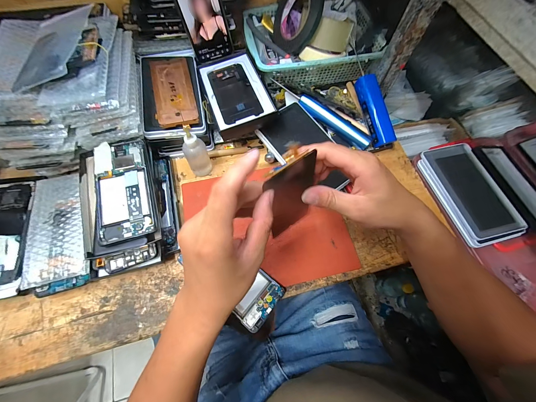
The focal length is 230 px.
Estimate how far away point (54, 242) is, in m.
0.340
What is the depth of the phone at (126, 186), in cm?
33.5
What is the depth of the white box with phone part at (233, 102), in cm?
40.9
